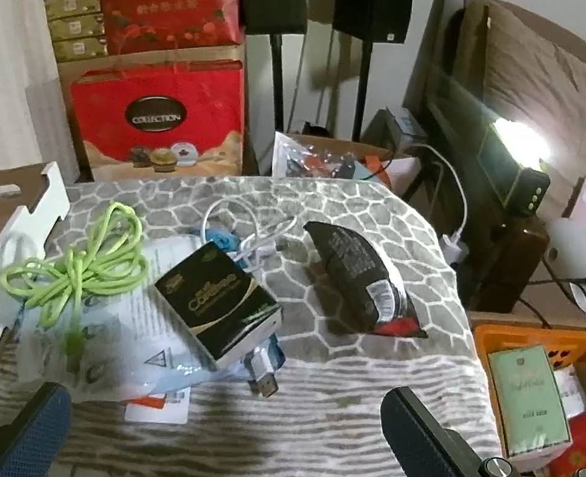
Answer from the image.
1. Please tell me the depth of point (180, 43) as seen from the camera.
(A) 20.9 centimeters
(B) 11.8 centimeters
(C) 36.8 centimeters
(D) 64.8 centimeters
(D) 64.8 centimeters
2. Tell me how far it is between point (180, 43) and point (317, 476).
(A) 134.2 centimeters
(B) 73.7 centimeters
(B) 73.7 centimeters
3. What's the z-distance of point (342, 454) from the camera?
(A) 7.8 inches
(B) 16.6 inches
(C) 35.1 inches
(A) 7.8 inches
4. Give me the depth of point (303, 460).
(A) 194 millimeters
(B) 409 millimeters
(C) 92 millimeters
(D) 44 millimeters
(A) 194 millimeters
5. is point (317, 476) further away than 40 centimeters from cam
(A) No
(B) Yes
(A) No
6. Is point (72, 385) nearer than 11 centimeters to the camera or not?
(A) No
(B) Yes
(A) No
